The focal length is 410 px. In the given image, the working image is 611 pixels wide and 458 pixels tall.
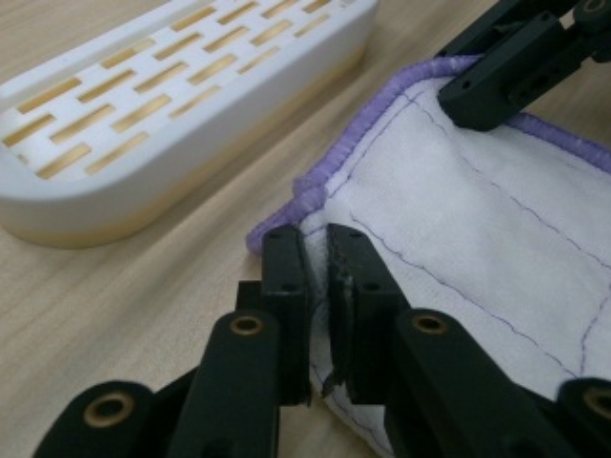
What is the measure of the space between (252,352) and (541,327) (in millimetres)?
71

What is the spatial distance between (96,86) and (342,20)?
0.289ft

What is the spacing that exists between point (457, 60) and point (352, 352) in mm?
102

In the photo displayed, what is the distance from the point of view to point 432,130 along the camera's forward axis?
12.8cm

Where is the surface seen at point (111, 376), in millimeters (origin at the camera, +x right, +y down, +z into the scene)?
(-48, 36, 98)

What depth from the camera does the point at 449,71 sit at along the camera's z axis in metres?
0.134

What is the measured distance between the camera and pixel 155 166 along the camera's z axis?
4.24 inches

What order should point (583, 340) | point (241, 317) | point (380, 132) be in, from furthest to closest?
point (380, 132)
point (583, 340)
point (241, 317)

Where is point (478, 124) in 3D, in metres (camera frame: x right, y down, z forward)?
(0.055, -0.033, 0.136)

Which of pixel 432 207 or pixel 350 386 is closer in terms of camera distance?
pixel 350 386

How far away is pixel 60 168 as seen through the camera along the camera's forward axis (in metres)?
0.112

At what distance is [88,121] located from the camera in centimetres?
12.4

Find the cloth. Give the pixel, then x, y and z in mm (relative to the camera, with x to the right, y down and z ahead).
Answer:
(493,237), at (48, 2, 109)

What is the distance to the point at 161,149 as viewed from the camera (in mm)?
107

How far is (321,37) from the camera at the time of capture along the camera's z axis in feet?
0.462

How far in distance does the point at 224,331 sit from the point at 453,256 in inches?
2.43

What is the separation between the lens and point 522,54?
0.129m

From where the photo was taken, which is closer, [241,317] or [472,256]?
[241,317]
